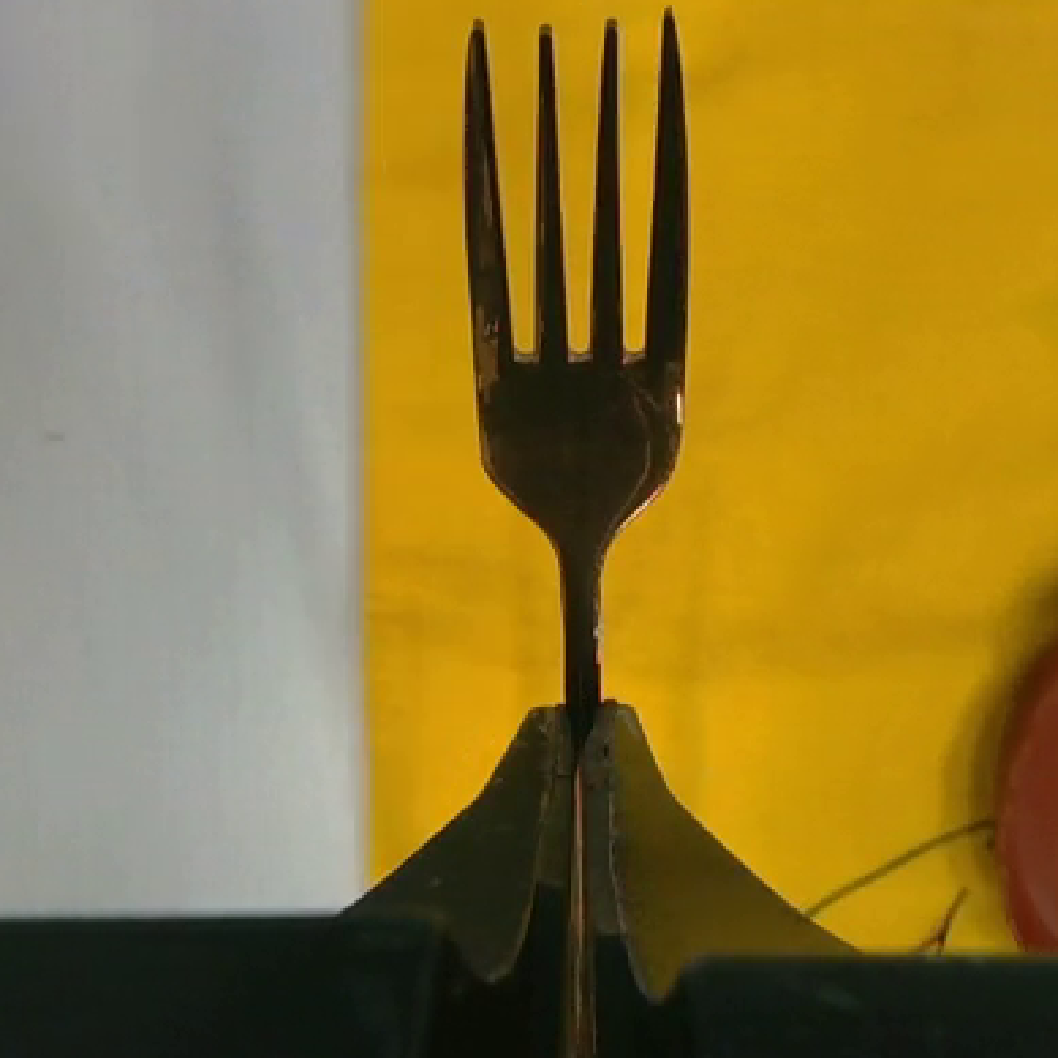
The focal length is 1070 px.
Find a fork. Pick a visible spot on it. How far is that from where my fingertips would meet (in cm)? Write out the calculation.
Where the fingertips would meet: pixel (581, 731), depth ≈ 14.9 cm
Fork: pixel (580, 428), depth ≈ 12.3 cm
Forward = object depth − fingertip depth = 12.3 − 14.9 = -2.6 cm
Right of the fingertips ≈ 0.0 cm
Down from the fingertips ≈ -3.8 cm
Total distance = √(forward² + right² + down²) = √((-2.6)² + 0.0² + (-3.8)²) = 4.6 cm
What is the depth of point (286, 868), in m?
0.265
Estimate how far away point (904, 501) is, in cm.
26.2
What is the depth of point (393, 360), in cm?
23.3
